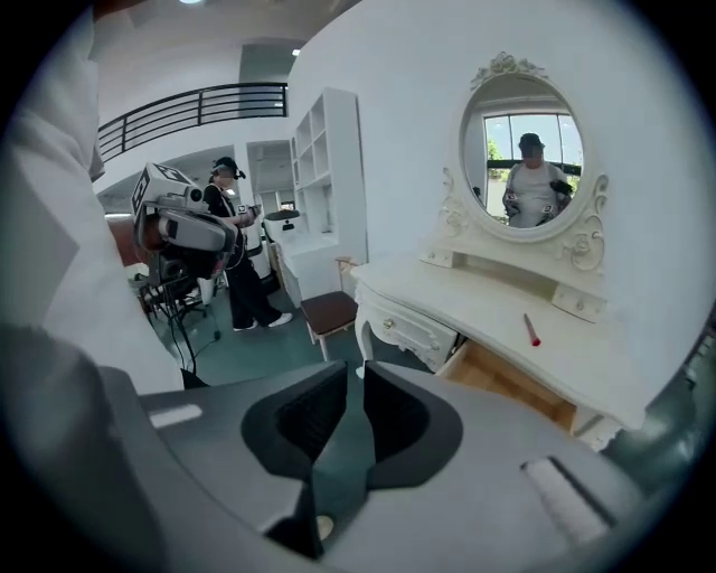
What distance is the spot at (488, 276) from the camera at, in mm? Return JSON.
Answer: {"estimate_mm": 580}
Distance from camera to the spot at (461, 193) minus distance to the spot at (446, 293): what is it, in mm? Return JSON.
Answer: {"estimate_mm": 100}
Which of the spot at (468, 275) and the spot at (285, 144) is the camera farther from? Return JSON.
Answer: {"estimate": "spot at (285, 144)"}
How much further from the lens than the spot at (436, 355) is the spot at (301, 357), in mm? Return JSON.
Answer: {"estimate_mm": 840}
